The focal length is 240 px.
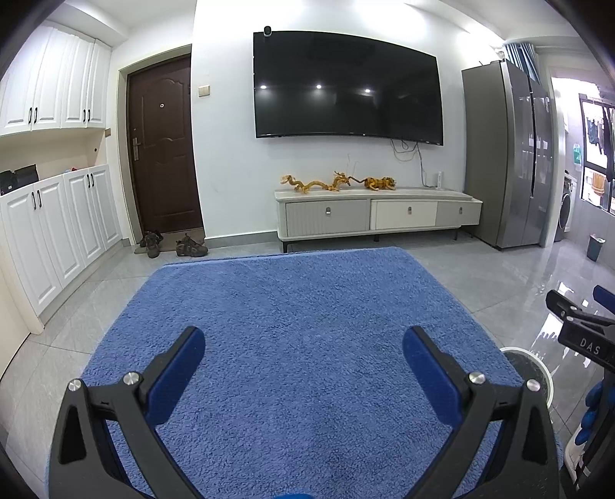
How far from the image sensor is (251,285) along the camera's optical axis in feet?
1.388

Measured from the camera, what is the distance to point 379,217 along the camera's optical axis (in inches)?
63.16

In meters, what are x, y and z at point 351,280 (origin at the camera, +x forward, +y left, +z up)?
(0.428, -0.088, -0.040)

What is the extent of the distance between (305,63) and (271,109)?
449 millimetres

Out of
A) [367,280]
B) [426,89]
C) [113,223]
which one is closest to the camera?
[367,280]

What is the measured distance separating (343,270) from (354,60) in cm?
173.0

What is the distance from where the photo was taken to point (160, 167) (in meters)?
2.000

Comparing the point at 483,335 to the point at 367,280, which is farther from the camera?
the point at 367,280

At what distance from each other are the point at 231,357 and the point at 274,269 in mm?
229

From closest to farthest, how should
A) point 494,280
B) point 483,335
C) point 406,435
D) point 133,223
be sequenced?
point 406,435, point 483,335, point 494,280, point 133,223

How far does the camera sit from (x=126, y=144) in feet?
5.776

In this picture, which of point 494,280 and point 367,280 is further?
point 494,280

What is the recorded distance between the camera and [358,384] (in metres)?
0.228

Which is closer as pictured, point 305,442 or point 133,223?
point 305,442

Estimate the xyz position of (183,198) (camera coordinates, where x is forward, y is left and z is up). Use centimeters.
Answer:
(218.0, 126.0, 62.6)

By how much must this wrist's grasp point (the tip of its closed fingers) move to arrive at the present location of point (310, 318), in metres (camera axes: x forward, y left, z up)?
(0.206, -0.010, -0.052)

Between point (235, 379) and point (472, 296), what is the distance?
1.313m

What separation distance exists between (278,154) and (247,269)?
135.4 centimetres

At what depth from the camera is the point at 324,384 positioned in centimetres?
23.1

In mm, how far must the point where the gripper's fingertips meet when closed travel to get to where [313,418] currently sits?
138

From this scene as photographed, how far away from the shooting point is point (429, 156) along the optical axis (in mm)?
1723

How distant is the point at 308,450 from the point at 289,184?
5.382ft

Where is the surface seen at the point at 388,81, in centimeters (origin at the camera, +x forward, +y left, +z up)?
(135.7, -65.1, 137.4)

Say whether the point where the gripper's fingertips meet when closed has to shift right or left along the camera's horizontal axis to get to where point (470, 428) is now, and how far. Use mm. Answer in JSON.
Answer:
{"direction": "right", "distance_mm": 47}

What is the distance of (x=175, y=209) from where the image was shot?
2.213 meters

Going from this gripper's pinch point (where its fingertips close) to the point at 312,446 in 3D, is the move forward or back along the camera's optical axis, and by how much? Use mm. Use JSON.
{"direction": "forward", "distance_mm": 34}

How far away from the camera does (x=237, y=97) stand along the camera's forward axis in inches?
53.68
